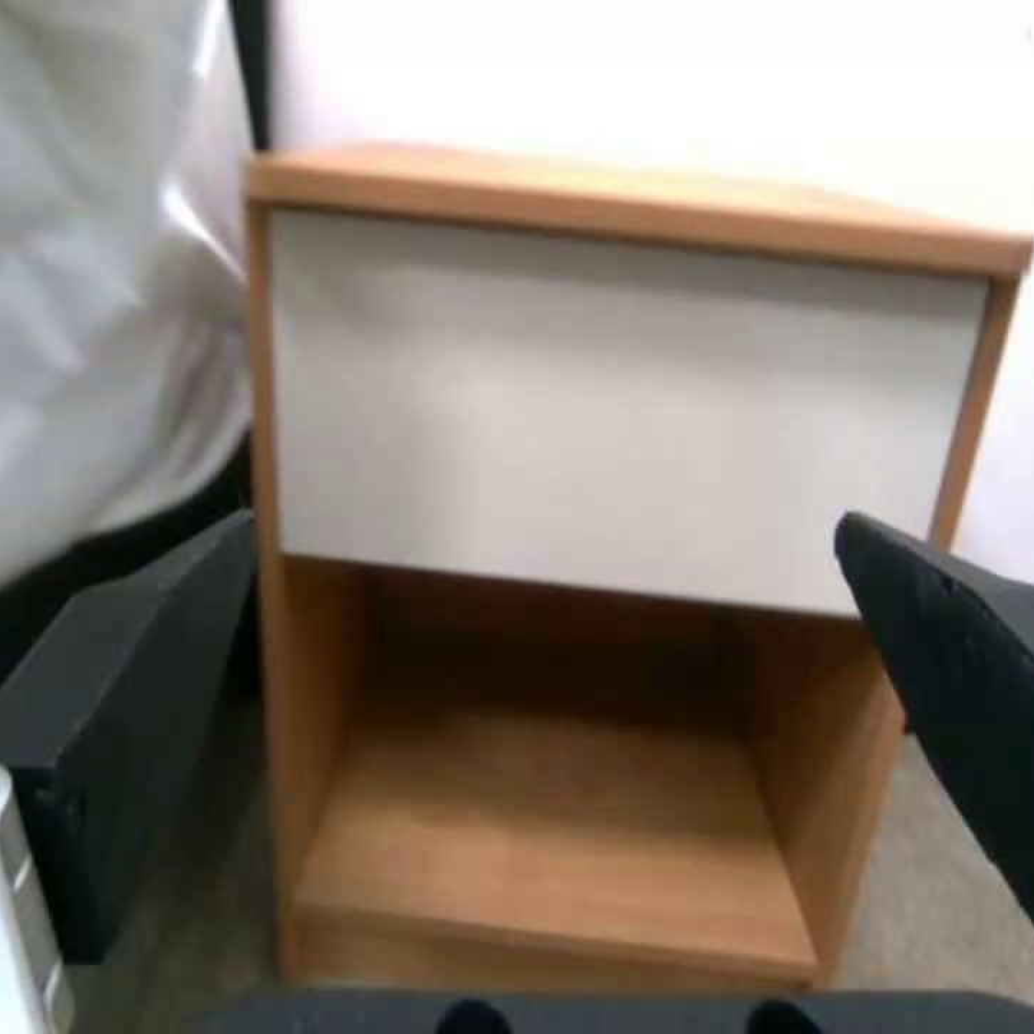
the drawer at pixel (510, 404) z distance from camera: 37.3 cm
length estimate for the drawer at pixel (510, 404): 35.8 cm
